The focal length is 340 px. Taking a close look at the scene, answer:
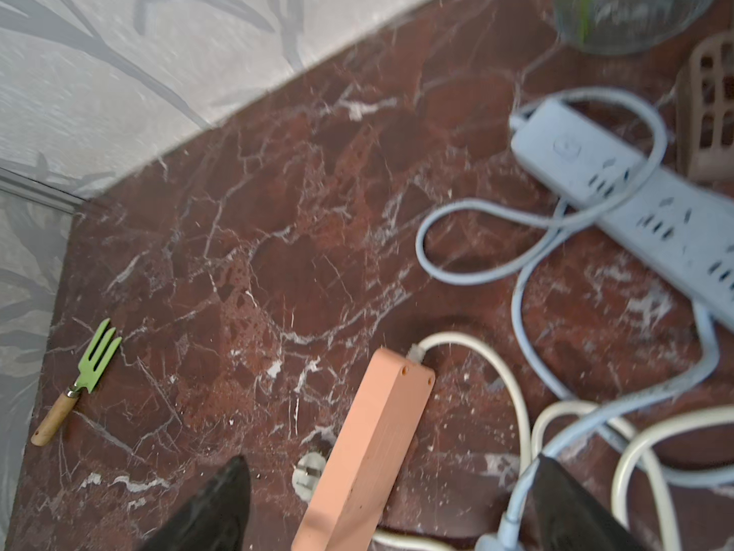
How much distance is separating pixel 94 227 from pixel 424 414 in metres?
0.709

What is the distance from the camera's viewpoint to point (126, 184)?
0.655 m

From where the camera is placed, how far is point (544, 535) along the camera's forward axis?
0.085 m

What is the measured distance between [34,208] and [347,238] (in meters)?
0.728

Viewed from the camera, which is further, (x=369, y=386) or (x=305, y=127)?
(x=305, y=127)

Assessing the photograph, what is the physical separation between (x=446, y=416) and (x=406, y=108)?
297 millimetres

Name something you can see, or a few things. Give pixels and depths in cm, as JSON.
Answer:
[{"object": "salmon power strip", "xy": [366, 458], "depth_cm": 24.9}, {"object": "marble desk", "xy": [256, 265], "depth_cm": 43.2}, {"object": "grey-blue power strip", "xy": [702, 243], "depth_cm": 19.5}]

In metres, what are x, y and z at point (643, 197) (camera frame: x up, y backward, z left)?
(0.048, -0.213, -0.183)

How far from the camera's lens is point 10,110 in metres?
0.558

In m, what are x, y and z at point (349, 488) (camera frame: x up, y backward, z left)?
(-0.143, -0.246, 0.012)

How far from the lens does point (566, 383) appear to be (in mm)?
242

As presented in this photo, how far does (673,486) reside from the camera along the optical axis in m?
0.201

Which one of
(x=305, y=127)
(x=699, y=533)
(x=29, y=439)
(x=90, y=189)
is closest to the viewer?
(x=699, y=533)

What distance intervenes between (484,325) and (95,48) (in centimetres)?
59.7

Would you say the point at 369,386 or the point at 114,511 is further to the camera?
the point at 114,511

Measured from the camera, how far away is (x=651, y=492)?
205 mm

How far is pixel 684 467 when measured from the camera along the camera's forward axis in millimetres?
201

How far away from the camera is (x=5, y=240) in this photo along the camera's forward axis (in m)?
0.671
